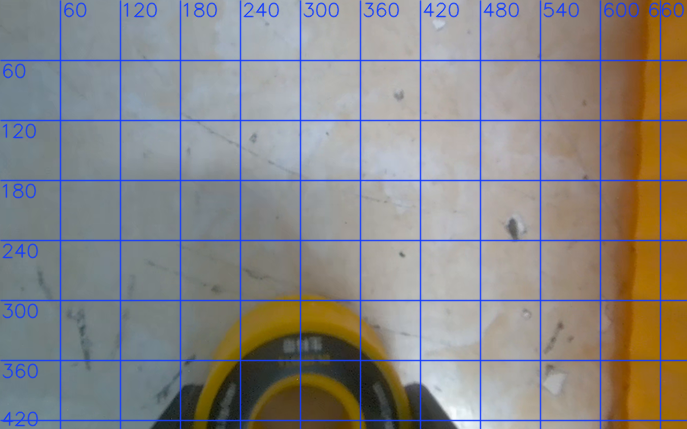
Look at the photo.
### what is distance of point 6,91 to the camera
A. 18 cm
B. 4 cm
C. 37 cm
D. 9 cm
D

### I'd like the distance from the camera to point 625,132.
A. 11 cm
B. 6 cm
A

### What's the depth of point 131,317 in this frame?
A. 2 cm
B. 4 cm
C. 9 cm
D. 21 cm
C

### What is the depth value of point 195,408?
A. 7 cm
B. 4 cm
A

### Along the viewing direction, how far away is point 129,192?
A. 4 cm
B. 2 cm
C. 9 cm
C

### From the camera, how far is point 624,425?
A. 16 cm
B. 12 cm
B

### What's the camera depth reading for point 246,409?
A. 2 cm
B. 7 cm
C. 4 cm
B

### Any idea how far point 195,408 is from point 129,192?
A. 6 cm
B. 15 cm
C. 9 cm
A

